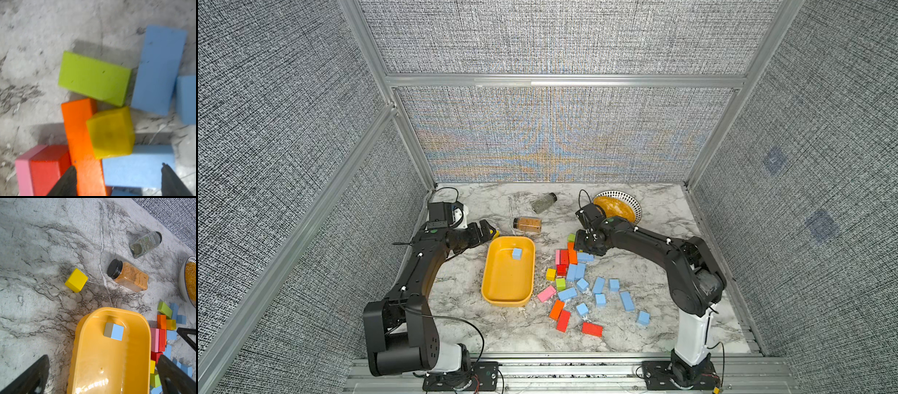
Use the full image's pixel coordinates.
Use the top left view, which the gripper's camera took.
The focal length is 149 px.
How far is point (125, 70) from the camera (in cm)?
11.9
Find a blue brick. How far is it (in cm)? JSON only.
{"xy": [137, 169], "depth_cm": 12.3}
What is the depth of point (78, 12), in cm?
13.8
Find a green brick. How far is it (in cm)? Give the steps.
Location: (94, 78)
Opposite edges: (60, 69), (127, 88)
Span in pixels = √((127 - 60)² + (88 - 69)²) = 70 px
Physical span ≈ 6.1 cm
Depth = focal length · physical span / span in pixels = 149 · 6.1 / 70 = 13.0 cm
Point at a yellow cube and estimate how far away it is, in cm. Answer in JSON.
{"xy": [111, 131], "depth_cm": 11.0}
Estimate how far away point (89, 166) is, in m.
0.133
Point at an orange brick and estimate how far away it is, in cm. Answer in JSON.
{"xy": [83, 150], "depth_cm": 13.3}
